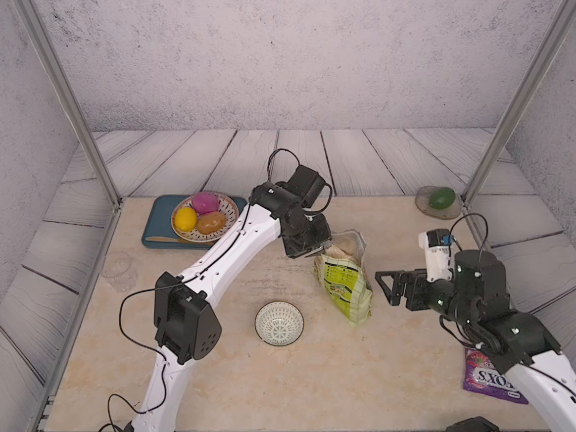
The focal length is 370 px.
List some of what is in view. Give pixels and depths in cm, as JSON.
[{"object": "white patterned breakfast bowl", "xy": [278, 323], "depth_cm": 94.0}, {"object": "green avocado", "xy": [442, 198], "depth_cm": 118.1}, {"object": "pink fruit", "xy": [206, 201], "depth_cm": 113.5}, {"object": "teal tray", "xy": [158, 223], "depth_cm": 116.0}, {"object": "yellow lemon", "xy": [185, 218], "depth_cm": 111.2}, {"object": "wooden spoon", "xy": [151, 238], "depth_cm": 112.9}]
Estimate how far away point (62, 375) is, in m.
0.877
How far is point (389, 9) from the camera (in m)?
0.842
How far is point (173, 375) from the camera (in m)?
0.585
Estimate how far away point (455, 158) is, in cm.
116.1
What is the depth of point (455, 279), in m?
0.583
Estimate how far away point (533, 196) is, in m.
0.973
